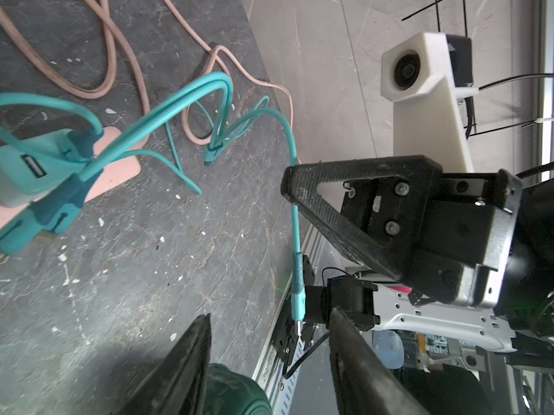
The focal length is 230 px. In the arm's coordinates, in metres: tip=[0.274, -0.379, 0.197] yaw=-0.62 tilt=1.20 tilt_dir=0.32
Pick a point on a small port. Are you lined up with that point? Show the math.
Small port: pixel (27, 158)
Going straight down, the gripper lands at: (83, 313)
Error right in the image ≈ -0.071 m
Error up in the image ≈ 0.073 m
Image right, in the arm's axes = (cos(yaw), sin(yaw)) = (cos(-0.62), sin(-0.62)) = (0.814, -0.581)
Image up, in the arm's axes = (-sin(yaw), cos(yaw)) = (0.581, 0.814)
Move = error right × image right + error up × image up = -0.071 × (0.814, -0.581) + 0.073 × (0.581, 0.814) = (-0.015, 0.101) m
Target = tip + move = (0.274, -0.379) + (-0.015, 0.101) = (0.259, -0.278) m
Length of the move = √((-0.015)² + 0.101²) = 0.102 m
Lined up (within 0.02 m)? 0.102 ≥ 0.02, so no
